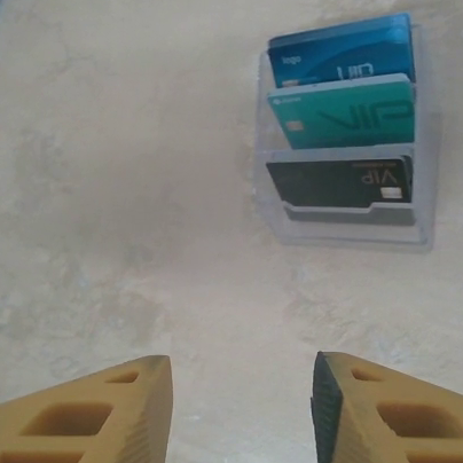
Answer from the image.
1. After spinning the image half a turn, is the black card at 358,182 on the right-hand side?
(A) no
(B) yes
A
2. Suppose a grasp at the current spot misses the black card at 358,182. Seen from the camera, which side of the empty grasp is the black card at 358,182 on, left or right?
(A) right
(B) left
A
